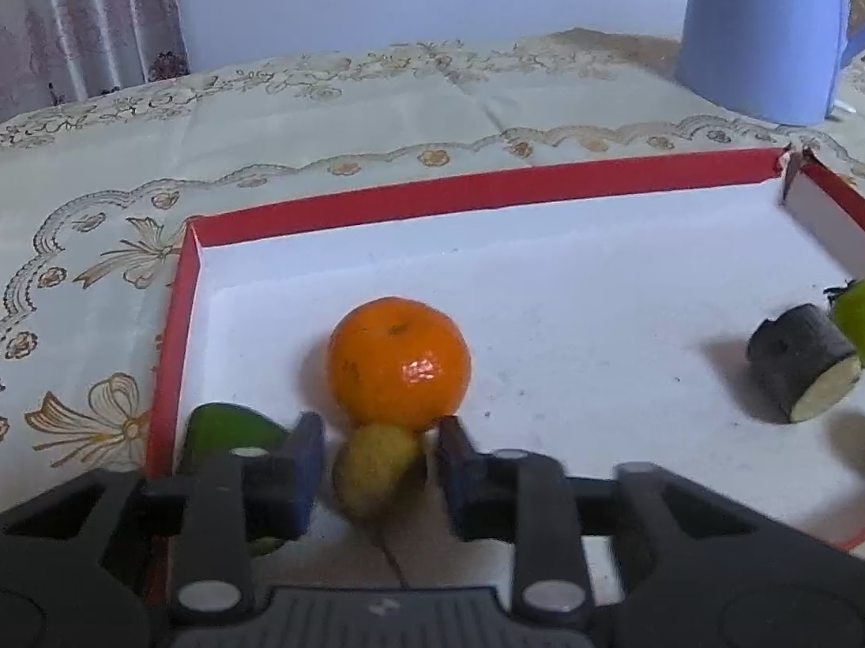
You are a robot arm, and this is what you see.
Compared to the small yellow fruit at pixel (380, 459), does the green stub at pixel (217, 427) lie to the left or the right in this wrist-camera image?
left
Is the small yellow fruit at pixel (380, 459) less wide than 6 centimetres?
Yes.
